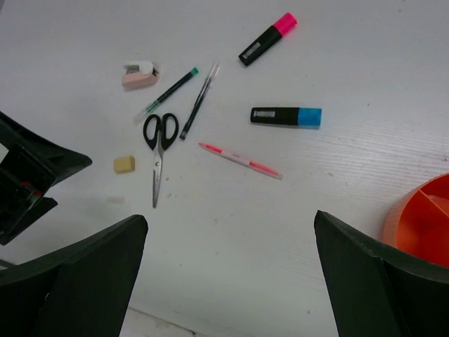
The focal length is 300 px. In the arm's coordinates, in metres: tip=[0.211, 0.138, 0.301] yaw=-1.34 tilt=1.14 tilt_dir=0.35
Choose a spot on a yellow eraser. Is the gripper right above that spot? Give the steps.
Yellow eraser: at (124, 164)
Going straight down, the gripper lands at: (287, 243)
Error right in the image: about -0.259 m
Error up in the image: about 0.132 m
Image right, in the arm's axes = (cos(yaw), sin(yaw)) = (cos(-1.34), sin(-1.34)) = (0.229, -0.973)
Image up, in the arm's axes = (-sin(yaw), cos(yaw)) = (0.973, 0.229)
Move = error right * image right + error up * image up = -0.259 * (0.229, -0.973) + 0.132 * (0.973, 0.229) = (0.069, 0.282) m
Target = tip + move = (0.211, 0.138) + (0.069, 0.282) = (0.280, 0.420) m
Length of the move = sqrt(0.069^2 + 0.282^2) = 0.290 m
Lined up (within 0.02 m)? 0.290 >= 0.02, so no
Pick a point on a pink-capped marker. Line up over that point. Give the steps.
Pink-capped marker: at (234, 157)
Going straight down, the gripper lands at: (287, 243)
Error right in the image: about -0.071 m
Error up in the image: about 0.129 m
Image right, in the arm's axes = (cos(yaw), sin(yaw)) = (cos(-1.34), sin(-1.34)) = (0.229, -0.973)
Image up, in the arm's axes = (-sin(yaw), cos(yaw)) = (0.973, 0.229)
Move = error right * image right + error up * image up = -0.071 * (0.229, -0.973) + 0.129 * (0.973, 0.229) = (0.109, 0.099) m
Target = tip + move = (0.211, 0.138) + (0.109, 0.099) = (0.320, 0.237) m
Length of the move = sqrt(0.109^2 + 0.099^2) = 0.147 m
Lined up before the move (within 0.02 m)? 0.147 >= 0.02, so no
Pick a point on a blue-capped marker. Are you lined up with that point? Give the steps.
Blue-capped marker: at (284, 116)
Going straight down, the gripper lands at: (287, 243)
Error right in the image: about 0.006 m
Error up in the image: about 0.180 m
Image right, in the arm's axes = (cos(yaw), sin(yaw)) = (cos(-1.34), sin(-1.34)) = (0.229, -0.973)
Image up, in the arm's axes = (-sin(yaw), cos(yaw)) = (0.973, 0.229)
Move = error right * image right + error up * image up = 0.006 * (0.229, -0.973) + 0.180 * (0.973, 0.229) = (0.177, 0.035) m
Target = tip + move = (0.211, 0.138) + (0.177, 0.035) = (0.388, 0.173) m
Length of the move = sqrt(0.177^2 + 0.035^2) = 0.180 m
Lined up (within 0.02 m)? 0.180 >= 0.02, so no
